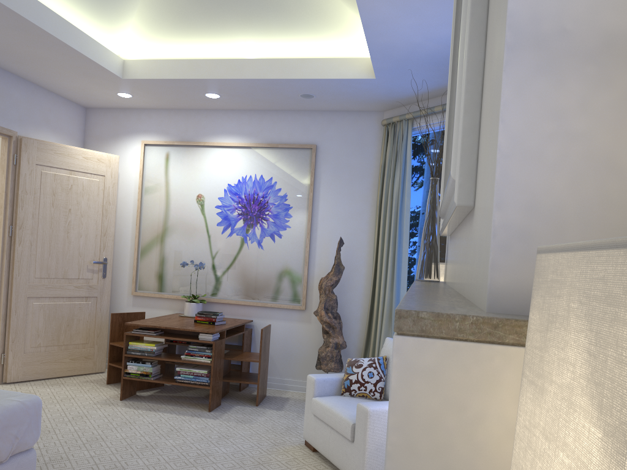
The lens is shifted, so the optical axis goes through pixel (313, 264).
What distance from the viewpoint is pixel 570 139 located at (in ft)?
1.99

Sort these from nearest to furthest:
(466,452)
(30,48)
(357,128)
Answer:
(466,452)
(30,48)
(357,128)

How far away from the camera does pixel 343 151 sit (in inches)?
187

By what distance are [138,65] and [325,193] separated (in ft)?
6.00

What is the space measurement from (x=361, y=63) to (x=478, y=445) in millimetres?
3703

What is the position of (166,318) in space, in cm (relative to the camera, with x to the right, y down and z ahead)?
(-124, 46, 460)

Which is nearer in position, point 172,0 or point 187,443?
point 187,443

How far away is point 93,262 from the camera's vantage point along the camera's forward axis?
4836mm

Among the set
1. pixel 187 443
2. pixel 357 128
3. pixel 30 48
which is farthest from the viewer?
pixel 357 128

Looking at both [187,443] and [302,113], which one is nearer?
[187,443]

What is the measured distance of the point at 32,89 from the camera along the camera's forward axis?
179 inches

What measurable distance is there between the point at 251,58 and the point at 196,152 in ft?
3.81

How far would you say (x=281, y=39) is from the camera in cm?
401

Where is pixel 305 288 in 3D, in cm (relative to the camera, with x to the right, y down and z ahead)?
(-7, 22, 478)

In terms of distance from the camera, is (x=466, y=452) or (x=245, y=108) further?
(x=245, y=108)

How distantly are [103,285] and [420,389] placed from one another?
4.85 metres

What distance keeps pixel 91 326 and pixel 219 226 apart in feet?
4.83

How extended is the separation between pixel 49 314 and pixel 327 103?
117 inches

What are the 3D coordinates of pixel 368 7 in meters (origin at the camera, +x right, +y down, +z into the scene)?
(0.28, -1.33, 2.80)

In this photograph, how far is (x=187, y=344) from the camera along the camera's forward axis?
15.7ft

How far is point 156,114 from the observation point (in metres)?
5.11

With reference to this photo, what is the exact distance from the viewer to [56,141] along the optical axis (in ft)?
16.0

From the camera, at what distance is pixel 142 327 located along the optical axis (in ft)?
14.3
